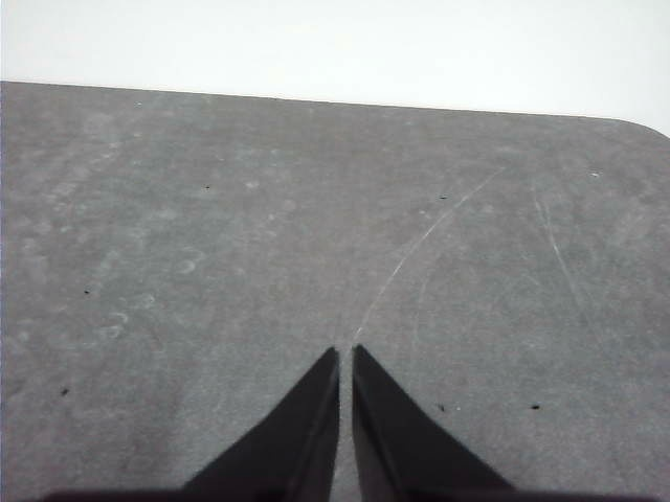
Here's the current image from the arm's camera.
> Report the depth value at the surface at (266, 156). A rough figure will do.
The distance between the lens and the surface at (266, 156) is 51 cm.
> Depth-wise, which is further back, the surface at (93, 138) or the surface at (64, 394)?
From the camera's viewpoint, the farther of the surface at (93, 138) and the surface at (64, 394) is the surface at (93, 138).
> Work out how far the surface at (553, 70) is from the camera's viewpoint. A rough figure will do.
The surface at (553, 70) appears at a camera distance of 65 cm.
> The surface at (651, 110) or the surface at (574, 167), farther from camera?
Between the surface at (651, 110) and the surface at (574, 167), the object deeper in the scene is the surface at (651, 110).
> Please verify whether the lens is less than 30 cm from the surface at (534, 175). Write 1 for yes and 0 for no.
0
